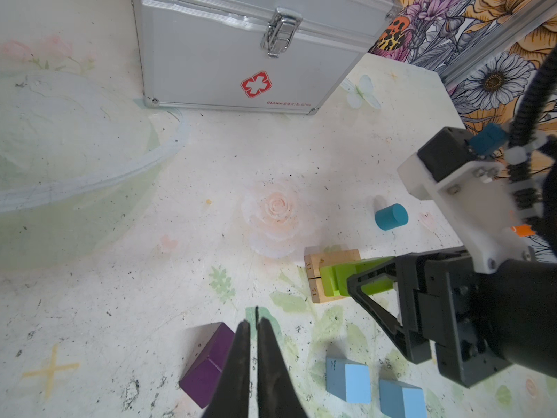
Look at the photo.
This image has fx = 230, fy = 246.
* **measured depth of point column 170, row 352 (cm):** 20.0
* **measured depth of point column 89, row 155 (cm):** 21.5
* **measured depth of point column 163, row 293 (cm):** 21.1
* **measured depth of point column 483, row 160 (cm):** 16.9
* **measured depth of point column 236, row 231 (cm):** 26.3
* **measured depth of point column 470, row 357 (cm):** 14.9
